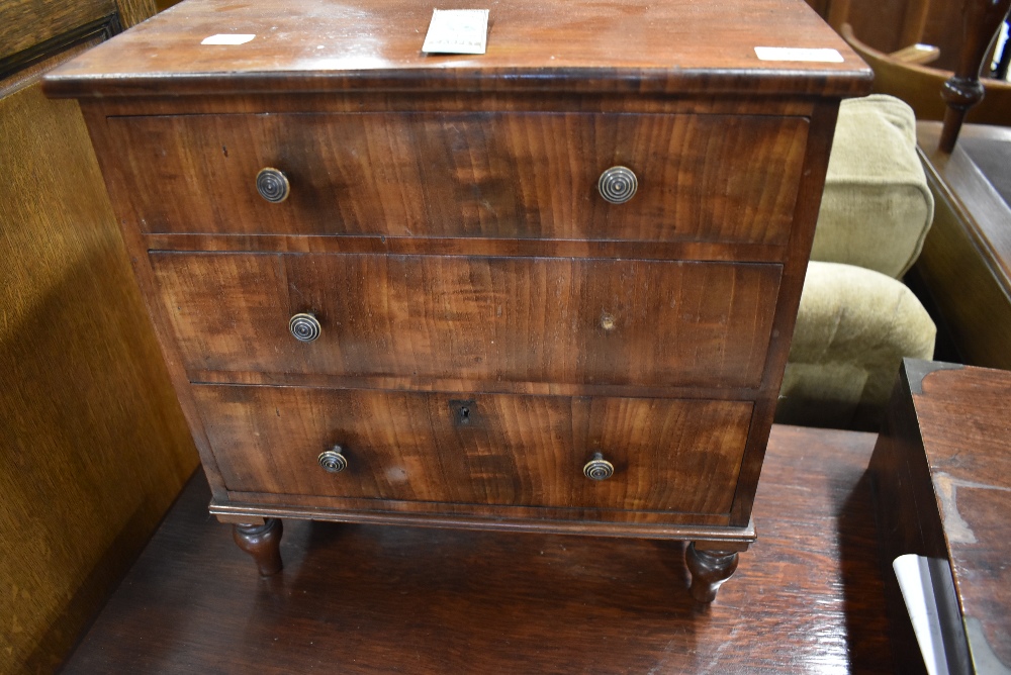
Q1. Under 40 cm from the camera, the point at (911, 385)? Return JSON.
A1. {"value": false}

Q2. In three-dimensional space, how far apart are the bottom drawer located at (476, 446) and the white auction label located at (798, 55) in cm? Return JSON.
A2. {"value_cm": 34.7}

Q3. how much farther is the green upholstered armchair located at (861, 274) compared to the white auction label located at (798, 55)
Report lengths in cm. Return JSON.
A3. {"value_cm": 32.0}

Q4. What's the distance to the middle drawer located at (474, 317) from the camera position in cm? Return JSON.
A4. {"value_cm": 70.9}

